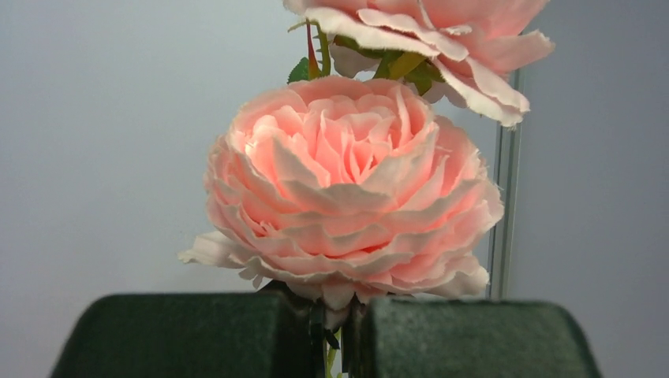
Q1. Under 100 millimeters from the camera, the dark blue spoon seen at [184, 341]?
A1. Not in this picture.

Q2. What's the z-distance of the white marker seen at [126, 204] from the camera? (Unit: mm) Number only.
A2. No white marker in view.

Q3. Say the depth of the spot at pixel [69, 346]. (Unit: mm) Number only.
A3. 32

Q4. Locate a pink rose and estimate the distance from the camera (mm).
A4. [351, 189], 76 millimeters

